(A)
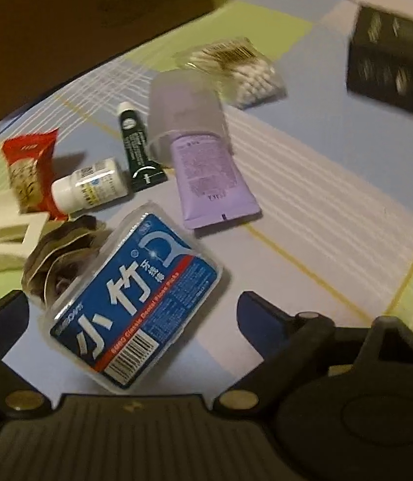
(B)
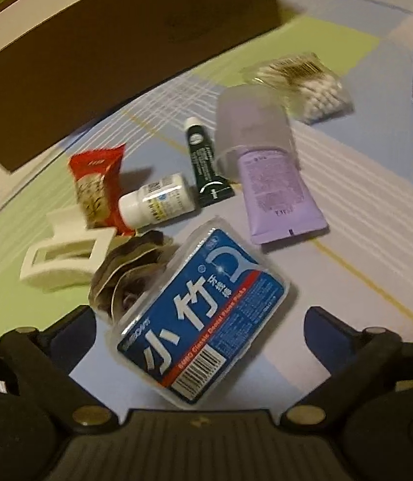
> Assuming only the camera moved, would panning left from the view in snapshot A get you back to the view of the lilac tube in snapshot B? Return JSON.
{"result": "yes"}
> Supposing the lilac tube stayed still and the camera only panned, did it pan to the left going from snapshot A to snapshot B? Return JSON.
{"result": "yes"}
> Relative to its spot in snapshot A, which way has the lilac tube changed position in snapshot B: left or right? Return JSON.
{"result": "right"}
